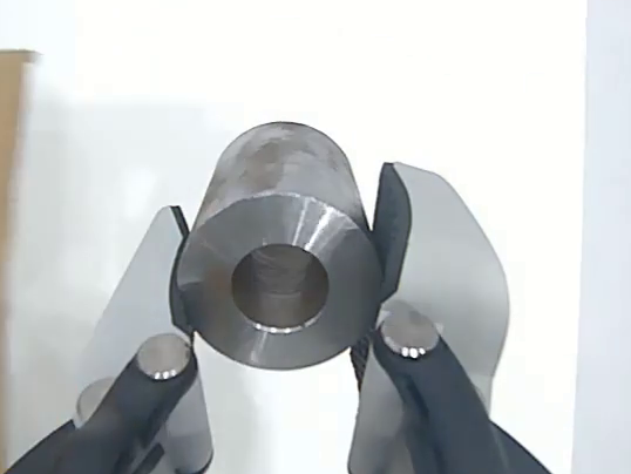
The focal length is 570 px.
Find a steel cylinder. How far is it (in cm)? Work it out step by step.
Location: (279, 270)
Endpoints: (175, 277), (366, 222)
Span in pixels = √((366 - 175)² + (277 - 222)²) = 199 px
Real span ≈ 3.8 cm
Distance from the camera = focal length · real span / span in pixels = 570 · 3.8 / 199 = 10.9 cm
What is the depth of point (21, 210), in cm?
32.6
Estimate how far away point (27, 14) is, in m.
0.329
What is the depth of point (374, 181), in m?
0.346
